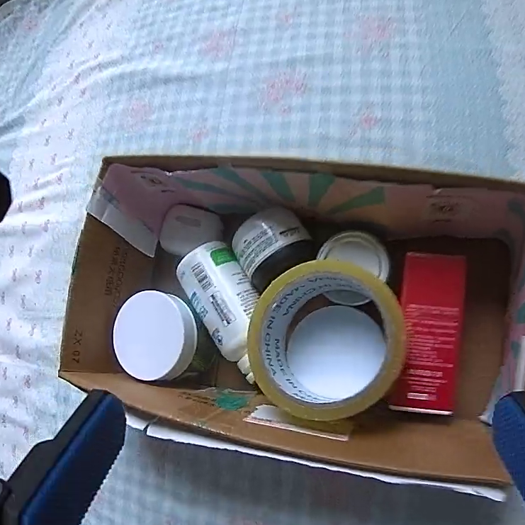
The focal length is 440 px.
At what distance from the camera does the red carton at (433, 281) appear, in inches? 11 in
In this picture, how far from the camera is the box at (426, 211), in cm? 27 cm
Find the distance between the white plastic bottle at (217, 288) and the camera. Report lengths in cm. 31 cm
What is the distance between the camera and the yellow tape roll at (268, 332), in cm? 27 cm
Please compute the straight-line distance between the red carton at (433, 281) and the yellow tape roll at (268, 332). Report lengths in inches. 4 in
